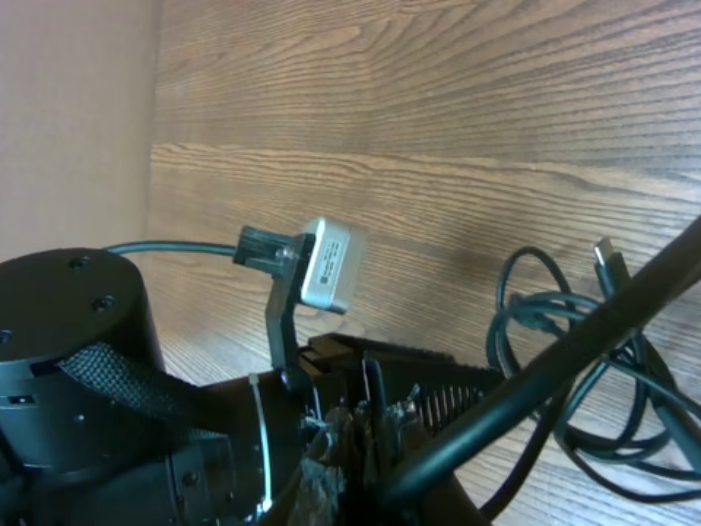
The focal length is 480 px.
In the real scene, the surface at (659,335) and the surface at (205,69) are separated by 25.2in, point to point.
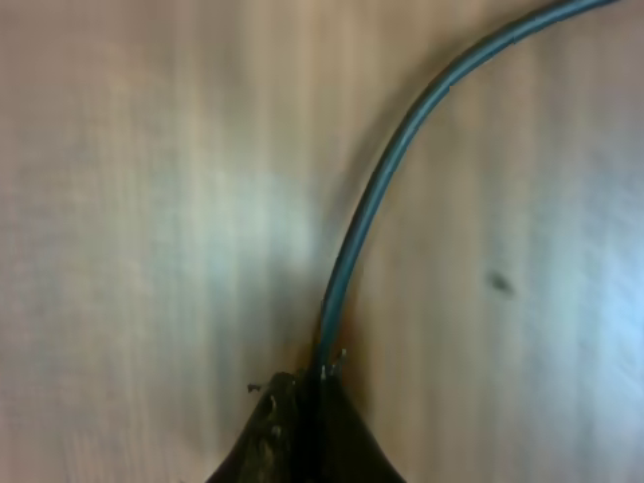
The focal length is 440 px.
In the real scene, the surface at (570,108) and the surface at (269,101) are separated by 2.5in, point to point.
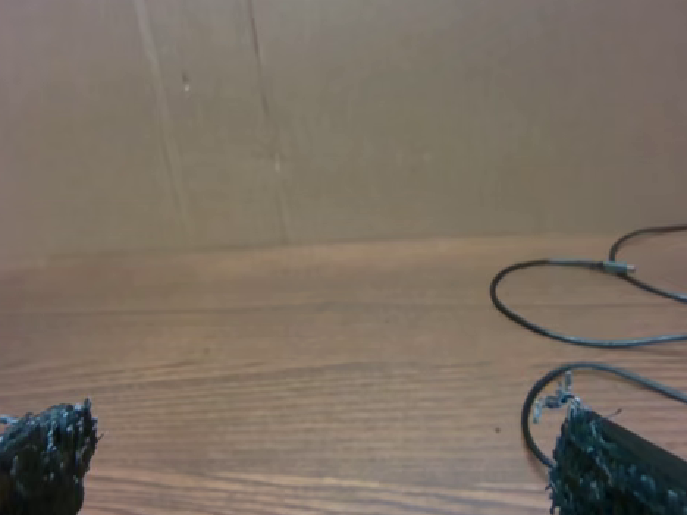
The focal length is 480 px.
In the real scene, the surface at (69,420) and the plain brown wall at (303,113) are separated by 21.2in, point to point.
